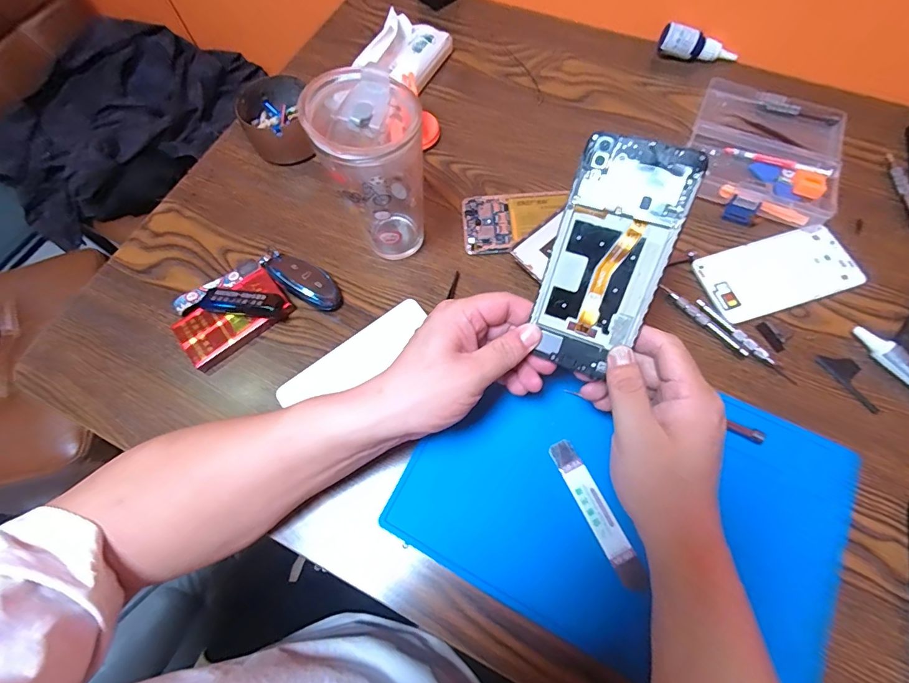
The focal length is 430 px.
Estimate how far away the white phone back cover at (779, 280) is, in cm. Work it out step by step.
Edge pixels: (706, 295), (848, 253)
Physical size across the line of sight: about 14.1 cm
Size in pixels = sqrt((848 - 706)^2 + (295 - 253)^2) = 148 px
Distance = focal length * physical size / size in pixels = 430 * 14.1 / 148 = 41.0 cm
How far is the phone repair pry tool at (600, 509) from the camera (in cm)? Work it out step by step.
Edge pixels: (555, 443), (642, 590)
Physical size across the line of sight: about 13.4 cm
Size in pixels = sqrt((642 - 555)^2 + (590 - 443)^2) = 171 px
Distance = focal length * physical size / size in pixels = 430 * 13.4 / 171 = 33.7 cm
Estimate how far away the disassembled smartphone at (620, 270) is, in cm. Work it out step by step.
Edge pixels: (655, 141), (562, 368)
Physical size across the line of sight: about 16.0 cm
Size in pixels = sqrt((655 - 562)^2 + (368 - 141)^2) = 245 px
Distance = focal length * physical size / size in pixels = 430 * 16.0 / 245 = 28.1 cm
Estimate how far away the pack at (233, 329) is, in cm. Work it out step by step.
Edge pixels: (183, 351), (278, 285)
Physical size across the line of sight: about 11.1 cm
Size in pixels = sqrt((278 - 183)^2 + (351 - 285)^2) = 116 px
Distance = focal length * physical size / size in pixels = 430 * 11.1 / 116 = 41.1 cm
